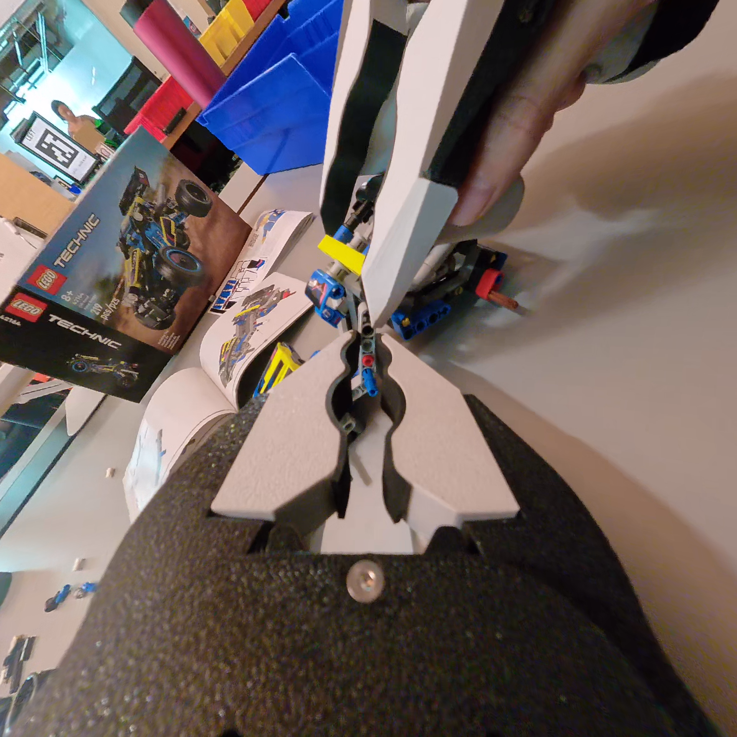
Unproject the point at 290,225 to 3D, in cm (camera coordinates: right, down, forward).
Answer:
(-8.6, -15.7, 34.0)

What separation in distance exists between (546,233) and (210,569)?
8.17 inches

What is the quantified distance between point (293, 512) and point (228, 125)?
530mm

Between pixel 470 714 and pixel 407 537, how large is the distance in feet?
0.368

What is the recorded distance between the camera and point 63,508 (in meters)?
0.361

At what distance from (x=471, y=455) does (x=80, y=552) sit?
1.331 feet

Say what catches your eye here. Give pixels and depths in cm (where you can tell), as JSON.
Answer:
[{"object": "dark sleeve", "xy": [670, 36], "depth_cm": 9.8}, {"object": "single silver screw", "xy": [365, 585], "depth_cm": 5.3}, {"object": "thin grey beam", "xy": [367, 361]}]

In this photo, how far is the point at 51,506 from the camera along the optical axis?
0.384 m

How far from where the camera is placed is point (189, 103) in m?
1.362

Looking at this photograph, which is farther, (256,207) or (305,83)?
(256,207)

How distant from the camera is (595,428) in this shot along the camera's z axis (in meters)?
0.123

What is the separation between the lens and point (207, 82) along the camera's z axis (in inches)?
17.81

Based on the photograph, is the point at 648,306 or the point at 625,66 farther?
the point at 648,306

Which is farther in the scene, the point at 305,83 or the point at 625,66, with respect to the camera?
the point at 305,83

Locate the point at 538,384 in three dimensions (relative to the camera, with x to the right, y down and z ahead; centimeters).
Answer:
(7.8, 0.7, 14.2)

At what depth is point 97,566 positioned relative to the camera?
27.1 centimetres

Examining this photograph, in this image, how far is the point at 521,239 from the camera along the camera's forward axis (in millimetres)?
181

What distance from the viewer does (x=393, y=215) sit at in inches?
4.00
